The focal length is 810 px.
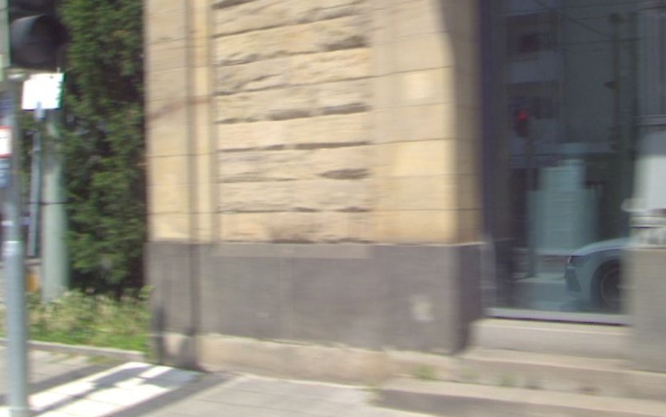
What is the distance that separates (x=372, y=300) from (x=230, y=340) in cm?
142

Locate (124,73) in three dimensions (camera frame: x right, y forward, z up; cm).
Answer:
(-220, 874, 138)

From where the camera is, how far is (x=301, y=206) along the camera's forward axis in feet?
20.8

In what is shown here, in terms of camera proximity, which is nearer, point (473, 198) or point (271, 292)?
point (473, 198)

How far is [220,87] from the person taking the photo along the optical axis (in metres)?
6.81

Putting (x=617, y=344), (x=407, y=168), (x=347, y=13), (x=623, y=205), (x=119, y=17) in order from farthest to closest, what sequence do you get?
(x=623, y=205), (x=119, y=17), (x=347, y=13), (x=407, y=168), (x=617, y=344)

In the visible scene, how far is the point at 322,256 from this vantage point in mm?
6189

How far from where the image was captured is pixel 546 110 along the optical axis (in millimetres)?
9925

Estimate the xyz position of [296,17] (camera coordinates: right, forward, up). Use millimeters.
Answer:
(-281, 6392, 1439)

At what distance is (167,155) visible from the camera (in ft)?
23.0

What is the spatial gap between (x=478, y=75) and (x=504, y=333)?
70.9 inches

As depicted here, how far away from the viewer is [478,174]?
590 centimetres

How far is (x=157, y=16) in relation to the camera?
709cm

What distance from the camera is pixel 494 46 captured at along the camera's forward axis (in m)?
6.02

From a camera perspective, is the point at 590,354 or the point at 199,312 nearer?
the point at 590,354

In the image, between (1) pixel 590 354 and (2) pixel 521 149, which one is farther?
(2) pixel 521 149

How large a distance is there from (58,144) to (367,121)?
4513mm

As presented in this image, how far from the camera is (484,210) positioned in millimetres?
5993

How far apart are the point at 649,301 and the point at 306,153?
9.04 feet

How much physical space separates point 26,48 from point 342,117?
2239mm

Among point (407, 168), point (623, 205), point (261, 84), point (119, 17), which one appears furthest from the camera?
point (623, 205)

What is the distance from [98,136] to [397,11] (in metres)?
4.46

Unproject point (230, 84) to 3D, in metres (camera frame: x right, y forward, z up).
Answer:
(-0.84, 6.74, 0.98)
